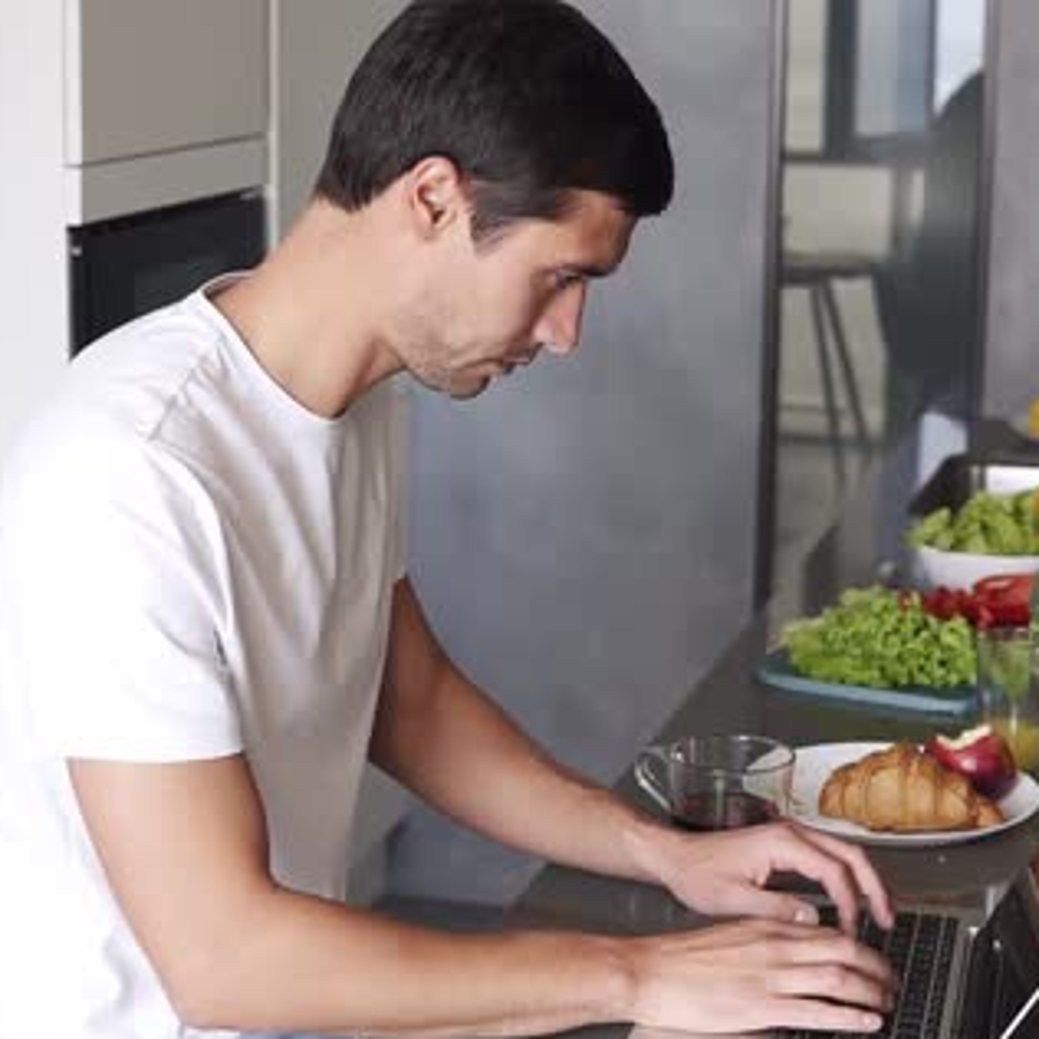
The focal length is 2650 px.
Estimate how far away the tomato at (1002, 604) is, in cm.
271.0
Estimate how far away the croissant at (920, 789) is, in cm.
206.4
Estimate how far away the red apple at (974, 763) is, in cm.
213.7
